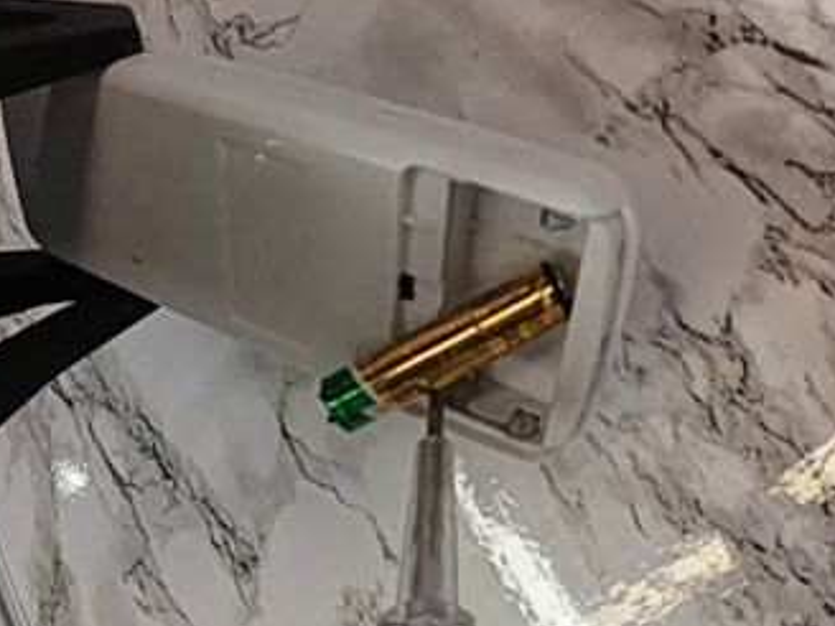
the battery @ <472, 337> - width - 1 centimetre
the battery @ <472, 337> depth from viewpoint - 13 centimetres
